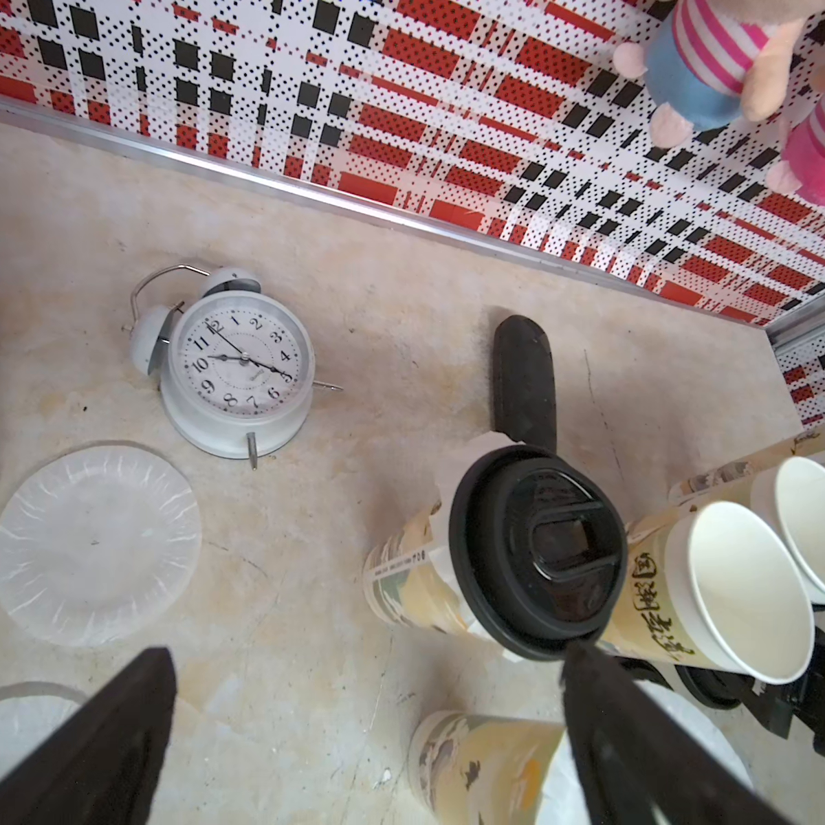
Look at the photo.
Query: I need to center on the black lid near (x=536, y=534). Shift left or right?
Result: Looks like right.
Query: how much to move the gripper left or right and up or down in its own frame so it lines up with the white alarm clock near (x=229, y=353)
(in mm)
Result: Move 100 mm left and 33 mm down.
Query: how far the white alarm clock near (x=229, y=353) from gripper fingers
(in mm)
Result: 279 mm, roughly.
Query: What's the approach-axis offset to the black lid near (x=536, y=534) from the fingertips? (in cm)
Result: I'd say 9.6 cm.
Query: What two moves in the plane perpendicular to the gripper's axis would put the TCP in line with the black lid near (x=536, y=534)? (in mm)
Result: You'd move 74 mm right and 51 mm down.
